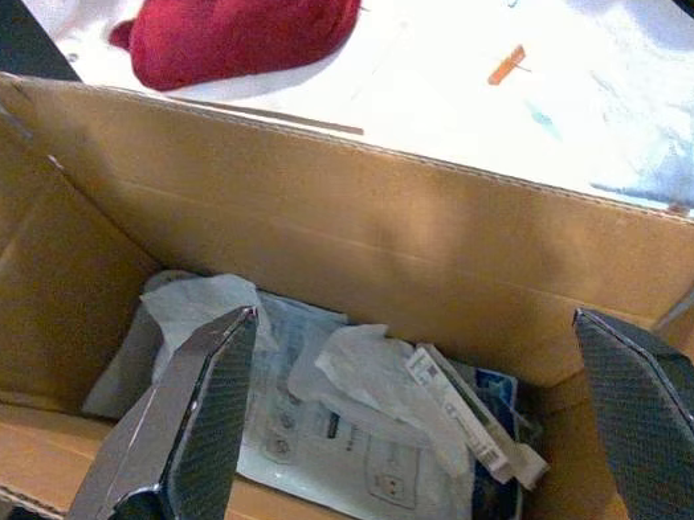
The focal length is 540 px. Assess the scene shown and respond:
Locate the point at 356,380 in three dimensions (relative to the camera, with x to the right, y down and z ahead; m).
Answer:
(0.010, 0.112, 0.495)

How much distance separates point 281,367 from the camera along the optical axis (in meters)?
0.491

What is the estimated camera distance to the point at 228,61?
2.705 feet

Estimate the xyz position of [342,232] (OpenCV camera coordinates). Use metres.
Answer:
(-0.003, -0.018, 0.348)

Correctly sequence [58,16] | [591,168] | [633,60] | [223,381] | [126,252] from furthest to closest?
[58,16], [591,168], [126,252], [633,60], [223,381]

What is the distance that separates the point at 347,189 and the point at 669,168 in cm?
34.7

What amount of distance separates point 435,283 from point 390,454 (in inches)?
7.66

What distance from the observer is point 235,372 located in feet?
0.320

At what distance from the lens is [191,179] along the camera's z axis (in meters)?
0.350

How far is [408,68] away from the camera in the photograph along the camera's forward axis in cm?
85.3

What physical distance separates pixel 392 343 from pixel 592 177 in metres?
0.289

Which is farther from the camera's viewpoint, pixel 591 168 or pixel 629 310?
pixel 591 168

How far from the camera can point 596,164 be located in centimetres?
55.6

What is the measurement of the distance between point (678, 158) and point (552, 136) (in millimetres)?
333

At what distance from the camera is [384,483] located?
46.6cm

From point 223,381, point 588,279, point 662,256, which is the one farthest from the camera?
point 588,279

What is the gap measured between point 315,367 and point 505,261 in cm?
23.1

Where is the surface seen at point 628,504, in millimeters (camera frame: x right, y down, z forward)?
(48, 42, 89)

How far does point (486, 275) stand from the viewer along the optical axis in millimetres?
337

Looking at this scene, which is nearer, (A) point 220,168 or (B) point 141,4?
(A) point 220,168

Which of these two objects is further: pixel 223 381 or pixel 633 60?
pixel 633 60

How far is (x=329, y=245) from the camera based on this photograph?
37.4 cm

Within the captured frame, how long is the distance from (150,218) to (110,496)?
0.392 m
